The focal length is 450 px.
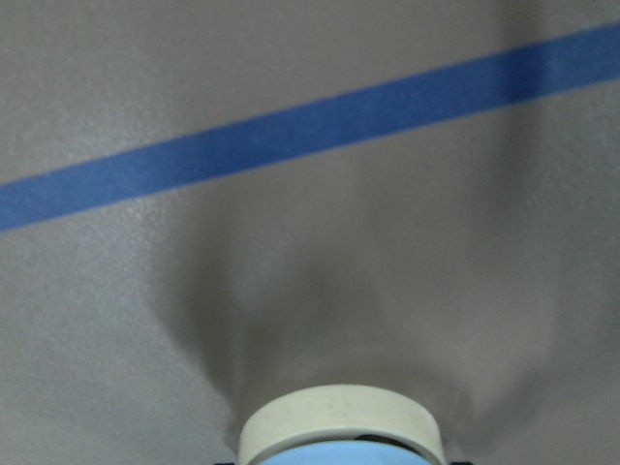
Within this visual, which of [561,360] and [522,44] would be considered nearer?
[522,44]

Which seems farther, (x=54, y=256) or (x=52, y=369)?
(x=52, y=369)

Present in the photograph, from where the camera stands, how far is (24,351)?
138mm

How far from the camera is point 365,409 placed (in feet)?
0.443

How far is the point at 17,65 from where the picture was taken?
0.089 meters

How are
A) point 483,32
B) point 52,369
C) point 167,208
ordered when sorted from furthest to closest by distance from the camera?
point 52,369, point 167,208, point 483,32

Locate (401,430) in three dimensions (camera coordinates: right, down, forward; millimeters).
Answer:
(27, 57, 131)

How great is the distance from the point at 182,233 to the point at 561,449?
0.170 metres

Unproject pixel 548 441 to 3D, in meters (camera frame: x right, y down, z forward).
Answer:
(0.093, 0.080, 0.174)

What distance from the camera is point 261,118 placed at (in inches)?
3.80

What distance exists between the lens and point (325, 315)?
0.430 ft

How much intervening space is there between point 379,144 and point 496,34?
0.102 ft

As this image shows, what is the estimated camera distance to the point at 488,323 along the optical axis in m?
0.135

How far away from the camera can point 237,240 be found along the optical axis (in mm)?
115

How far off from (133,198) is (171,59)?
35 mm

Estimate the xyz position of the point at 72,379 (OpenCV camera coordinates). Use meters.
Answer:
(-0.077, 0.047, 0.146)

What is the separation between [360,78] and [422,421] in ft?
0.342

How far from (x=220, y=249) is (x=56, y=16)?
6.0cm

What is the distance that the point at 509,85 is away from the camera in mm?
94

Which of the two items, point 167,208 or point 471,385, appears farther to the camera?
point 471,385

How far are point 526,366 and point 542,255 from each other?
4.7cm

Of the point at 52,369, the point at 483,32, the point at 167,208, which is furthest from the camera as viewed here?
the point at 52,369

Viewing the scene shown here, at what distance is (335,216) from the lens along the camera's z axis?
0.111 m
